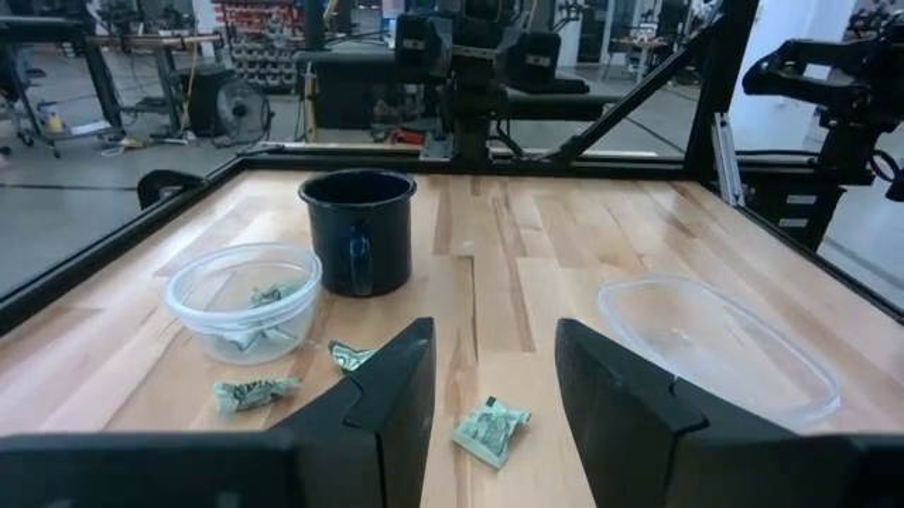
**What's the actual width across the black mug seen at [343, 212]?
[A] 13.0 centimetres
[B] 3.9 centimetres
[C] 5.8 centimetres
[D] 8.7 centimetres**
D

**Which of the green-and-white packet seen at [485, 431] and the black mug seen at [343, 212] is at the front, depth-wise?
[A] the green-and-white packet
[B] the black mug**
A

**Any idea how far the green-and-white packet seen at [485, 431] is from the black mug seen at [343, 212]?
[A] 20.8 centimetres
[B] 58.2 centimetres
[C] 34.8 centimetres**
A

